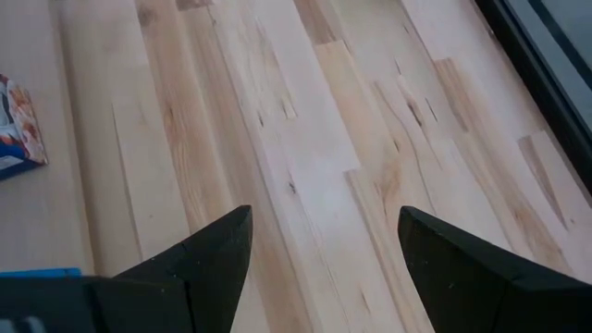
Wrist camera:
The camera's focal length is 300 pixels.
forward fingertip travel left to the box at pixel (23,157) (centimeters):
10
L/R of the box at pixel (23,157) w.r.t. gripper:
left
